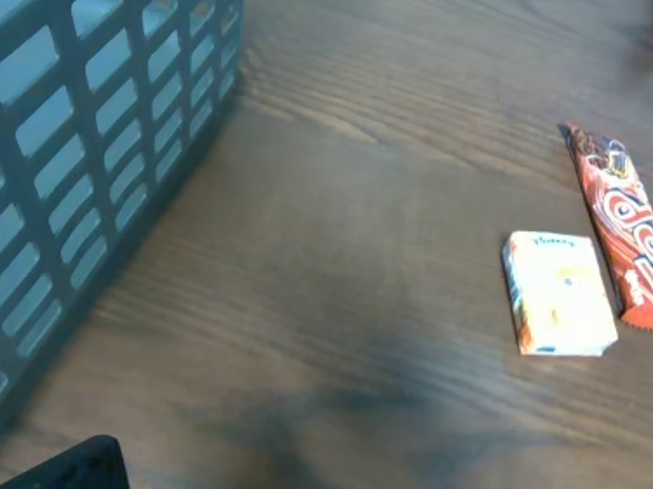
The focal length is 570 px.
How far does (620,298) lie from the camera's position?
34.1 centimetres

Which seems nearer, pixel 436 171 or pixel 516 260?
pixel 516 260

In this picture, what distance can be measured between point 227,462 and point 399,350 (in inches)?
4.18

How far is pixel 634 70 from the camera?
1.580 feet

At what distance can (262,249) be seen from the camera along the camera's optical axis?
0.340 m

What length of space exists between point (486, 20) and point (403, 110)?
0.154 metres

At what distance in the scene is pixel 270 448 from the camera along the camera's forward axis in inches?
10.90

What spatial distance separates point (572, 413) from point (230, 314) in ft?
0.647

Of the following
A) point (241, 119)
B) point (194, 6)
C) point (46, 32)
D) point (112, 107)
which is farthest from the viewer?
point (241, 119)

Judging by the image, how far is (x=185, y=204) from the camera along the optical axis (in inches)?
13.91

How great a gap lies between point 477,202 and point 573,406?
0.146m

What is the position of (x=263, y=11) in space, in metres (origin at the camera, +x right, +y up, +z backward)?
(-0.048, 0.186, -0.469)

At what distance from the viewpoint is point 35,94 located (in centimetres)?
18.8

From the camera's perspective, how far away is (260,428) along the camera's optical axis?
28.1cm

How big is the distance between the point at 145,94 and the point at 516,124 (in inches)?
11.06

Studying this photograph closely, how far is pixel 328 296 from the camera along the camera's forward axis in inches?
12.85

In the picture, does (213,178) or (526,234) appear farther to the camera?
(213,178)

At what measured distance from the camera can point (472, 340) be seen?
1.043 ft

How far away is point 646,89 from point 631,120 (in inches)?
2.02

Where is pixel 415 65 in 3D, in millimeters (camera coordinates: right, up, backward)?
(72, 142, -451)

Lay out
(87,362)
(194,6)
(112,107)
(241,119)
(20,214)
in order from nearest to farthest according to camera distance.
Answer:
(20,214)
(112,107)
(194,6)
(87,362)
(241,119)

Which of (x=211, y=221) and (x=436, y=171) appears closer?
(x=211, y=221)

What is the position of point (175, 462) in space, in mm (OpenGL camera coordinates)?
(-70, -102, -270)
